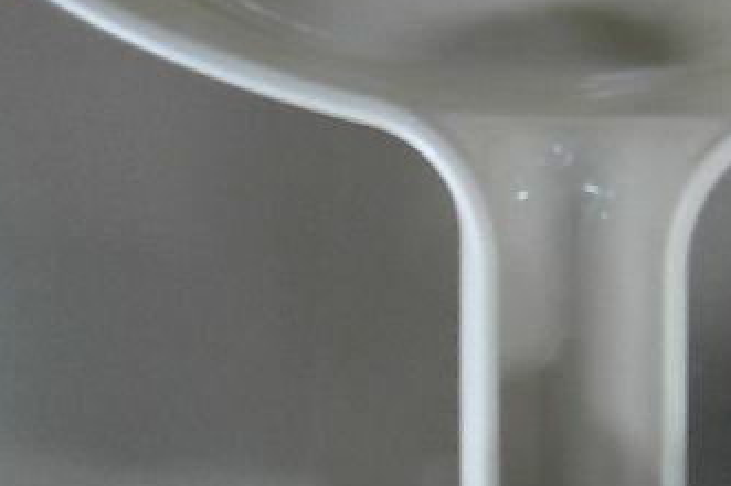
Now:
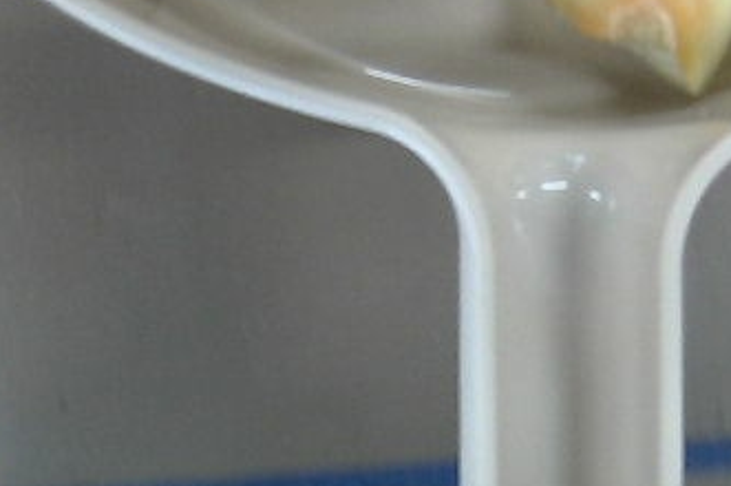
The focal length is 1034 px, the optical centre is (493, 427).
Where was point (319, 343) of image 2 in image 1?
out of view
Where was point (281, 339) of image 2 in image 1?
out of view
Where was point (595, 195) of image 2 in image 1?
moved
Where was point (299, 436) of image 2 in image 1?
out of view
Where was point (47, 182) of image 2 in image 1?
out of view
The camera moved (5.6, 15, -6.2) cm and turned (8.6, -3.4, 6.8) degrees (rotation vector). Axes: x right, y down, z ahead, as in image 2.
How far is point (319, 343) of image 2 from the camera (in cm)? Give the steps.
Same point in image 1: out of view, so can't triangulate
Depth by eye ≈ 28.2 cm
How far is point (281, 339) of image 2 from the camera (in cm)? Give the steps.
Same point in image 1: out of view, so can't triangulate
Depth by eye ≈ 28.2 cm
